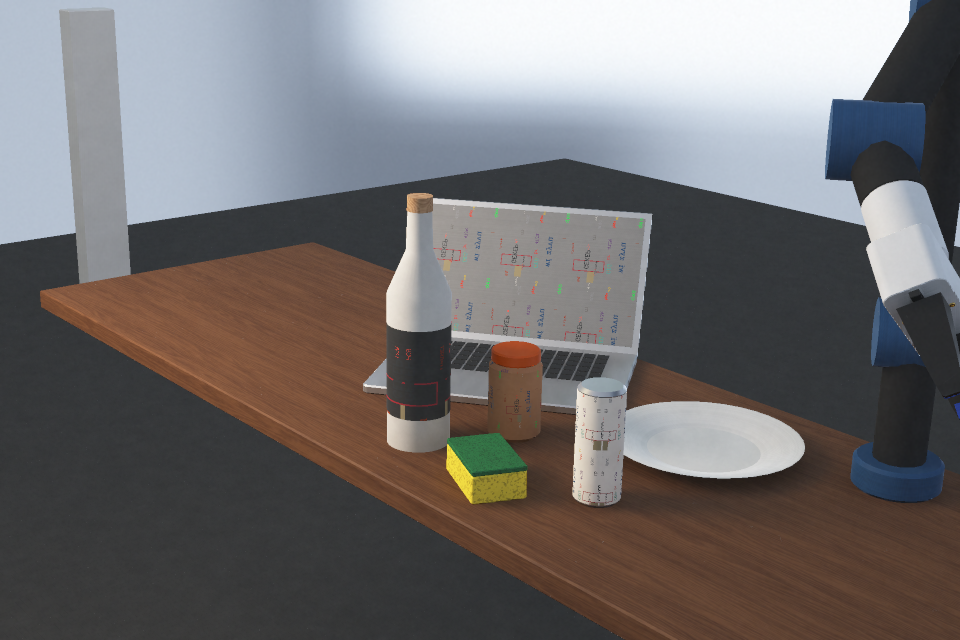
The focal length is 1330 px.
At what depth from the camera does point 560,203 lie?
6.828 metres

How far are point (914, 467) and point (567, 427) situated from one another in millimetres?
415

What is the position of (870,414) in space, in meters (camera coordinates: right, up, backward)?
(1.210, -0.293, -4.105)

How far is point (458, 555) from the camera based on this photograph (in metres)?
3.177

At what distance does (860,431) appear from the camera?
3.972m

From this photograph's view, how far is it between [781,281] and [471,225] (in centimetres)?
377.4

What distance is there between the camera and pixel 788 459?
1528mm

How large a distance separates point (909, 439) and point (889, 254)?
408mm

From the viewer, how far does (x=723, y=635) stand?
1.190 metres

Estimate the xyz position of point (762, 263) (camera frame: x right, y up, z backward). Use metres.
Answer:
(1.233, 0.247, -5.783)

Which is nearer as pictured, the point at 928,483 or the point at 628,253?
the point at 928,483

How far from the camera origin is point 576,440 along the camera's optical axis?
4.676 ft

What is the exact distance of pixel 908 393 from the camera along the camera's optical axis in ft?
4.726

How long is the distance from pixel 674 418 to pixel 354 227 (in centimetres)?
470.3

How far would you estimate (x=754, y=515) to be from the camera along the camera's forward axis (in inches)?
56.05

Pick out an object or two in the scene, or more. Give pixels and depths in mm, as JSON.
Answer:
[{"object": "sponge", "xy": [486, 468], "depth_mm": 1430}, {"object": "plate", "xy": [709, 440], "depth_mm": 1608}]

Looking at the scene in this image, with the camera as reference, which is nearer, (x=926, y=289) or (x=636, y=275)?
(x=926, y=289)
